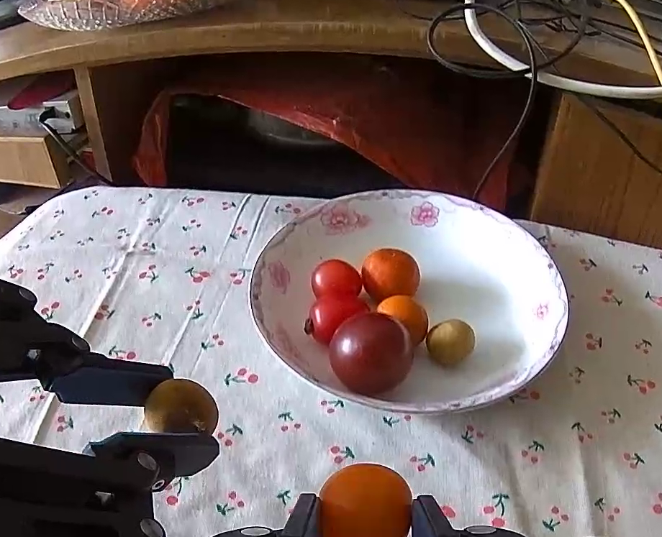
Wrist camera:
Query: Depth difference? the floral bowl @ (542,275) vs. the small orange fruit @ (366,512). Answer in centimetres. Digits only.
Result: 17.4
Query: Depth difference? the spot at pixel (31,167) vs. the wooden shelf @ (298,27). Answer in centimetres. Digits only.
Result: 11.2
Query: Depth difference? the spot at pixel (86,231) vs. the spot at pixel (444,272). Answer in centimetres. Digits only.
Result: 5.9
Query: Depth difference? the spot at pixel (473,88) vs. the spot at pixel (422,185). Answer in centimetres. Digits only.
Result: 8.0
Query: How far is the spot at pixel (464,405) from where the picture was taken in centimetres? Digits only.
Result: 23.5
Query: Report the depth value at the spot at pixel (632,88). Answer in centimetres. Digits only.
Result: 29.1
